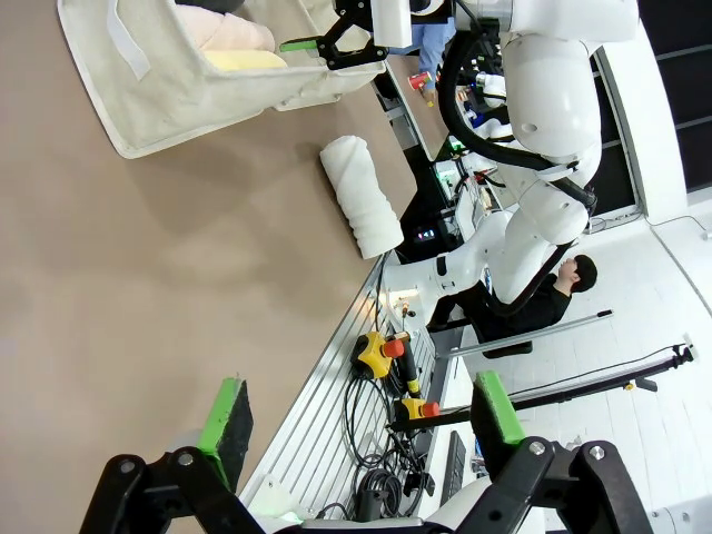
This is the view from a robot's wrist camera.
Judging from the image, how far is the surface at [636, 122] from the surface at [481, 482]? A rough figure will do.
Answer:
4351 mm
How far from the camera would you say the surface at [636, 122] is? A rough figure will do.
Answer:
3234 mm
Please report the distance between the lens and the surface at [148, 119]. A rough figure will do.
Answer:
310 mm
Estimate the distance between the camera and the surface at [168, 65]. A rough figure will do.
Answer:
271 mm
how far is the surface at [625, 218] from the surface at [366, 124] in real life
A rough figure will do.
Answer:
4184 mm
